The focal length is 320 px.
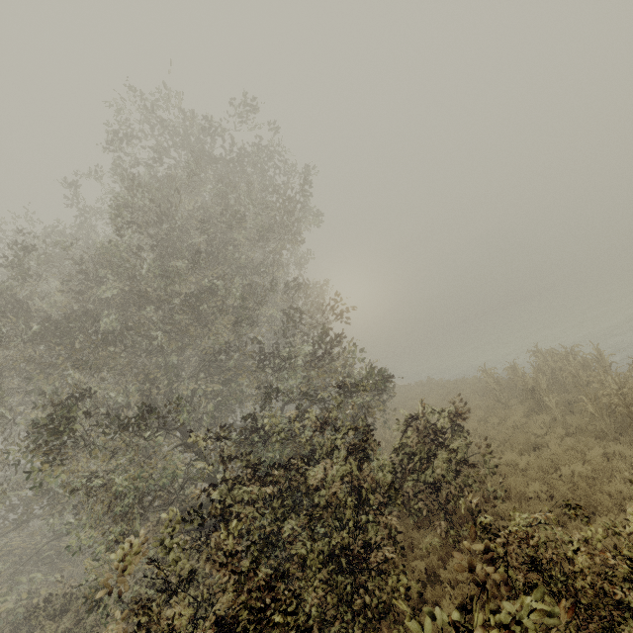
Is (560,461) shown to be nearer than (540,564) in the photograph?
No

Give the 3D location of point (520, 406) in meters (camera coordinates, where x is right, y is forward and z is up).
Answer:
(8.82, 13.66, -3.91)

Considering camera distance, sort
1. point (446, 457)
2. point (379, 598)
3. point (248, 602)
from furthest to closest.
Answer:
point (446, 457) > point (379, 598) > point (248, 602)

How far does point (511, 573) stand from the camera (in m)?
3.95

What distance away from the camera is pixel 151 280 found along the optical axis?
9031 millimetres

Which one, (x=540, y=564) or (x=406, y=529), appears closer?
(x=540, y=564)

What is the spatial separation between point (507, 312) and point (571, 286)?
34.4 ft

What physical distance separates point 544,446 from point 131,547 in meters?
12.5

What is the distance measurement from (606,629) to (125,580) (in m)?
5.37

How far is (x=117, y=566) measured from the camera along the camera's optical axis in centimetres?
298

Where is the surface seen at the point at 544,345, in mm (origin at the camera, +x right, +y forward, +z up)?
(17816, 24734, -2280)

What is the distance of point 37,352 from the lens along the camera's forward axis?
855 centimetres

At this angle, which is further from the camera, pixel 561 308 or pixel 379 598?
pixel 561 308

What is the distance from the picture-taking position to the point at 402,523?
30.8ft

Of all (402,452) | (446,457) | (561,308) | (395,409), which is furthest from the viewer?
(561,308)

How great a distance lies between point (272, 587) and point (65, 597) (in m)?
11.7

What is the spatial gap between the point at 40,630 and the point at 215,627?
436 inches

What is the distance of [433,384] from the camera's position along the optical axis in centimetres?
2555

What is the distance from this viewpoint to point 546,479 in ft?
28.5

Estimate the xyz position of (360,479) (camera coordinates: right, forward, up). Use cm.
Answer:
(82, 589, -303)

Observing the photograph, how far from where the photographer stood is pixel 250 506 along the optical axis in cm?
504
